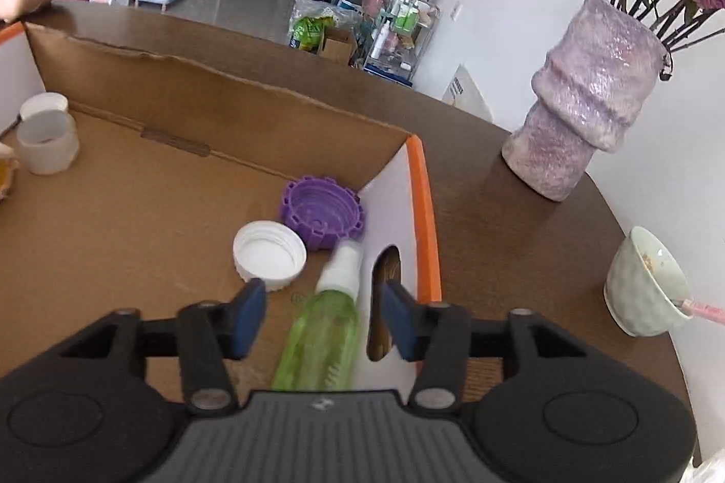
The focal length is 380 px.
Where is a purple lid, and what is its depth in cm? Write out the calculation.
Position in the image: (322, 212)
Edges: (279, 213), (363, 213)
Size in pixels = 363 - 279 = 84 px
Physical size: about 5.3 cm
Depth = focal length * physical size / size in pixels = 380 * 5.3 / 84 = 24.0 cm
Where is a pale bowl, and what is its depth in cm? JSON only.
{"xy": [647, 284], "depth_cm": 24.2}
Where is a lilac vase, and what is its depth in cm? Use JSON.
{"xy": [585, 114], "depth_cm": 32.5}
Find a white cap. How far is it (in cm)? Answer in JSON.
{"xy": [268, 250], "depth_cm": 20.8}
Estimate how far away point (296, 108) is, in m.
0.245
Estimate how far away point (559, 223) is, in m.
0.374
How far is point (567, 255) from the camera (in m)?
0.335
